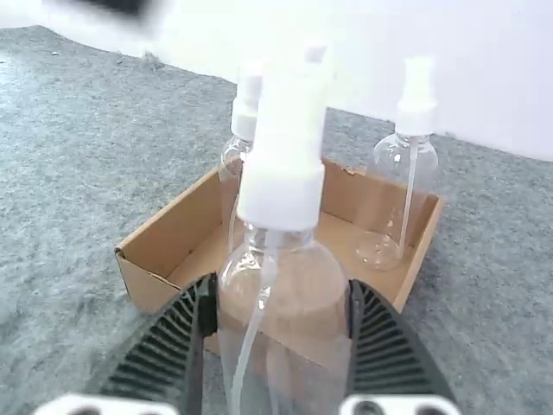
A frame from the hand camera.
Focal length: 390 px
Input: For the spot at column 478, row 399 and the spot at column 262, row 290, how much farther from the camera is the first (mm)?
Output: about 121 millimeters
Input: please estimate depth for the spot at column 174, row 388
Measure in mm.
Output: about 85 millimeters
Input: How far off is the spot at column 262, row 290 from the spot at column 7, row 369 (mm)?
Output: about 213 millimeters
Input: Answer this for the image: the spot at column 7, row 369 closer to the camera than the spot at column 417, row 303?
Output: yes
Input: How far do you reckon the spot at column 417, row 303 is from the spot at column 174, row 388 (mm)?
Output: about 240 millimeters
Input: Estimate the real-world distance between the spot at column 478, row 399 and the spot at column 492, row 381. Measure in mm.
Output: about 17 millimeters
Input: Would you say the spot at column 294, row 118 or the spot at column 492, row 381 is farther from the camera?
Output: the spot at column 492, row 381
